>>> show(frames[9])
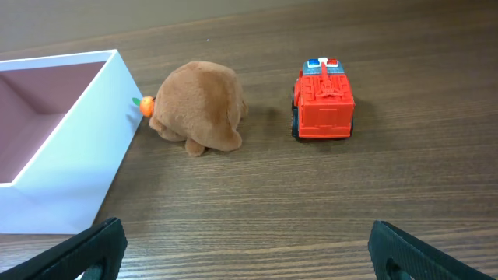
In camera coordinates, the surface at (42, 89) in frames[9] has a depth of 348 millimeters.
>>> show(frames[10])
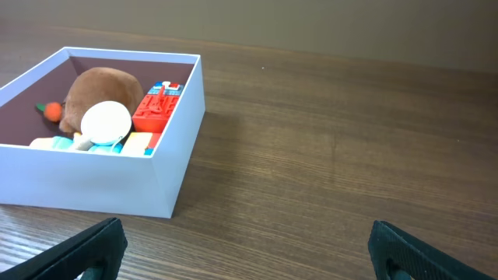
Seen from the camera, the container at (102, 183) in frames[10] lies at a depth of 222 millimeters.
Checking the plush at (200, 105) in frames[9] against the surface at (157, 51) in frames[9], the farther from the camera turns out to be the surface at (157, 51) in frames[9].
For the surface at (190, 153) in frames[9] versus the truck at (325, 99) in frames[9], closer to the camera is the truck at (325, 99) in frames[9].
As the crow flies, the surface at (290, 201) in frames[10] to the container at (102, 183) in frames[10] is 188 millimeters.
